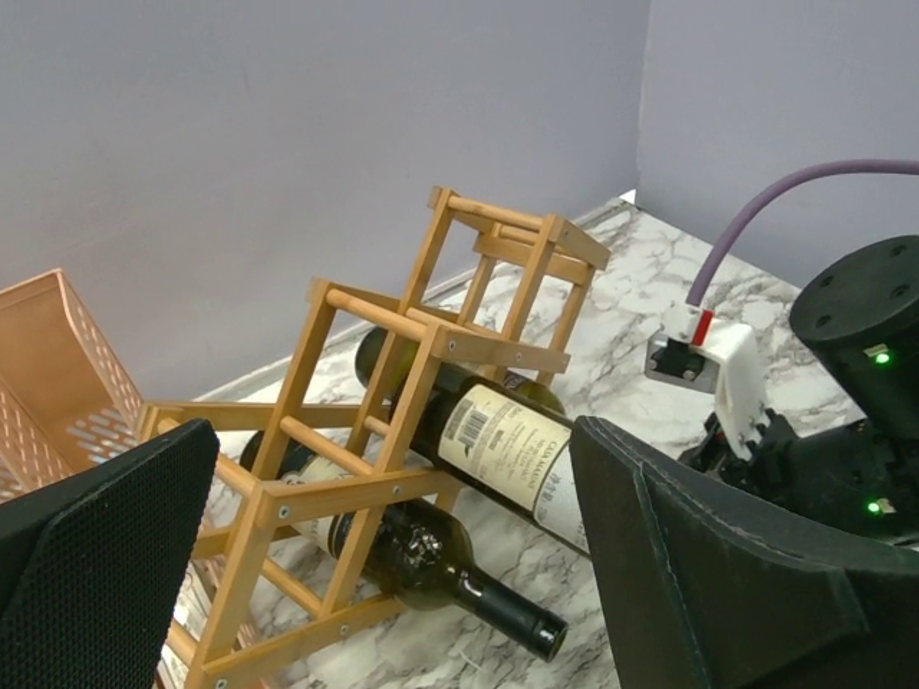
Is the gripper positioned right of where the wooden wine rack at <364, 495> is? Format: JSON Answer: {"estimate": true}
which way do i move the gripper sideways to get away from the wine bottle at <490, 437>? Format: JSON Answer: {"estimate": "left"}
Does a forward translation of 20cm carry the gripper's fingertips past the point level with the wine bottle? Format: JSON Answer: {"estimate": true}
